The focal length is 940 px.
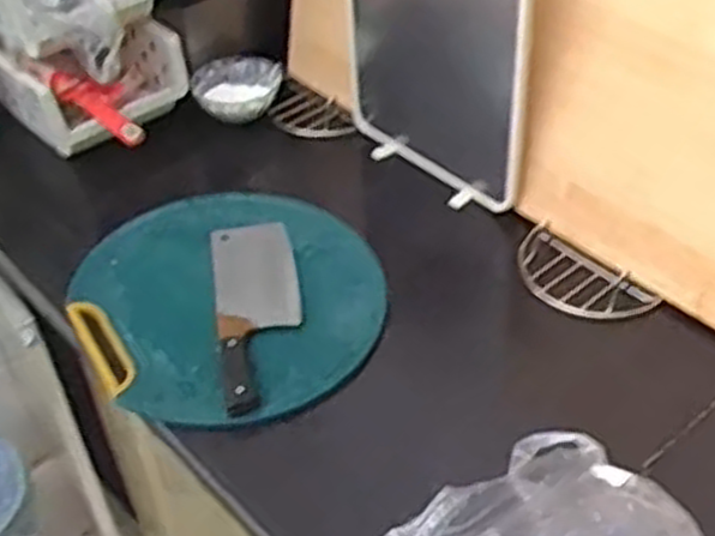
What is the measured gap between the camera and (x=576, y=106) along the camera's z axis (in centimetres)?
101.8

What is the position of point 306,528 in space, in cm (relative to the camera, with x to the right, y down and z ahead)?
(-5.0, 25.9, 94.2)

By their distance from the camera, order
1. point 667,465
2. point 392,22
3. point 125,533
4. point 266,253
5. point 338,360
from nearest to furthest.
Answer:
1. point 667,465
2. point 338,360
3. point 266,253
4. point 392,22
5. point 125,533

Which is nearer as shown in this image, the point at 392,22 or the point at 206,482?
the point at 206,482

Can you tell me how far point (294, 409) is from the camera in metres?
0.92

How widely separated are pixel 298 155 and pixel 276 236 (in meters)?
0.27

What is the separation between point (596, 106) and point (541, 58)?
0.324 ft

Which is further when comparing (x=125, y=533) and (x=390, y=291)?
(x=125, y=533)

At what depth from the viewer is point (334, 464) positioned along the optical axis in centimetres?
93.8

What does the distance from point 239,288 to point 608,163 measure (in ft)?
1.38

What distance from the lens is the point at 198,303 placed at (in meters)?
1.02

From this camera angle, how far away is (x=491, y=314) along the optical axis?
3.396 feet

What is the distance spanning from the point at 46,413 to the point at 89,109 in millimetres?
702

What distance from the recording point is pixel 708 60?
872mm

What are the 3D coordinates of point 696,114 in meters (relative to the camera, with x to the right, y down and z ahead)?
(0.328, -0.149, 0.896)

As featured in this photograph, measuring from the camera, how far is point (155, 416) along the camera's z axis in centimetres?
92.8

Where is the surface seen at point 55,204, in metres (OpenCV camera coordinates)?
(-0.423, -0.089, 1.355)

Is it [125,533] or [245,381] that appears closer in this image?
[245,381]

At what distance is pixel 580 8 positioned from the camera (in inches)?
39.30

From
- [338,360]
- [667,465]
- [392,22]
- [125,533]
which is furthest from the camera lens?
[125,533]

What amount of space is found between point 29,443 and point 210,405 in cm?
95.7

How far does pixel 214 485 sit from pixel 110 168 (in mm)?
558

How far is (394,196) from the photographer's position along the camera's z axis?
1.26 meters
